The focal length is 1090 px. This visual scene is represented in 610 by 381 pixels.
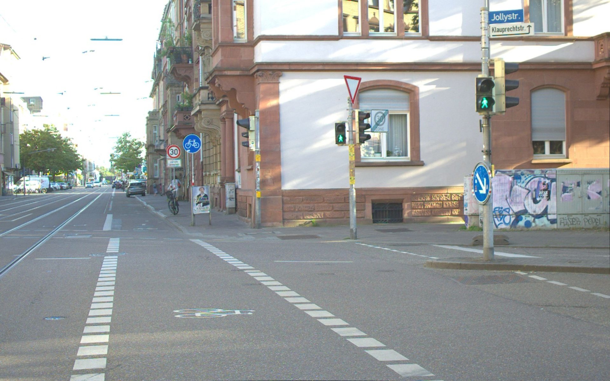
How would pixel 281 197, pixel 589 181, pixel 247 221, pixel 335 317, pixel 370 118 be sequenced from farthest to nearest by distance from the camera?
pixel 247 221, pixel 281 197, pixel 589 181, pixel 370 118, pixel 335 317

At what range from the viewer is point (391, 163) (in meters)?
32.9

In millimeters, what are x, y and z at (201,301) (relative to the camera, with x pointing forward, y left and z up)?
(13092, 1215, -1373)

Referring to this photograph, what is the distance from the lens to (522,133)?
33.5 metres

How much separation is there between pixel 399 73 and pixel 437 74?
1193 mm

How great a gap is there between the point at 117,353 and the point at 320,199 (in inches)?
925

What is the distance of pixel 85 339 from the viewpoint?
10103 mm

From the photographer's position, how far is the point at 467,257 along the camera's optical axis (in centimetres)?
2076

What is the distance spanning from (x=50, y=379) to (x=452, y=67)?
2622 cm

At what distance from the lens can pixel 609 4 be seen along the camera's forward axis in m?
33.9

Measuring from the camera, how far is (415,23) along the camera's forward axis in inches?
1526

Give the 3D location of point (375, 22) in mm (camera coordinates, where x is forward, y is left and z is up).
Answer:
(32954, -2196, 4931)

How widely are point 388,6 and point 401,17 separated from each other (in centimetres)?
58

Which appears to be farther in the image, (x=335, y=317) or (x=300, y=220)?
(x=300, y=220)

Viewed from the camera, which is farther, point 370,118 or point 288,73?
point 288,73

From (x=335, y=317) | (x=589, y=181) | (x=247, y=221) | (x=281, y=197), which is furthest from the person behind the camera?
(x=247, y=221)

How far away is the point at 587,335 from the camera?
10.3 metres

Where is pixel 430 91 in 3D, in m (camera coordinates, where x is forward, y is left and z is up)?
(33.20, -3.90, 2.87)

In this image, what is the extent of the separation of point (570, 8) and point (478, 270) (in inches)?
770

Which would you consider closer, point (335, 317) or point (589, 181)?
point (335, 317)

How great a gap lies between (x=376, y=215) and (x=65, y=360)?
24247 millimetres

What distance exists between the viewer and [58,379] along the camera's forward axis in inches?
324

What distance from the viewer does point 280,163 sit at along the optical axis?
32346mm
